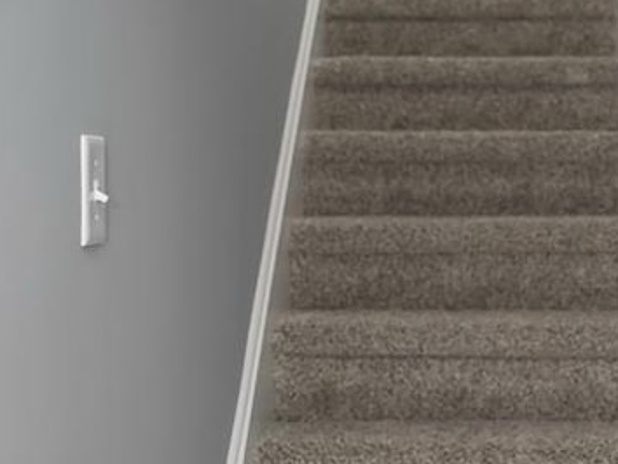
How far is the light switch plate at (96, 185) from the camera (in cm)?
154.3
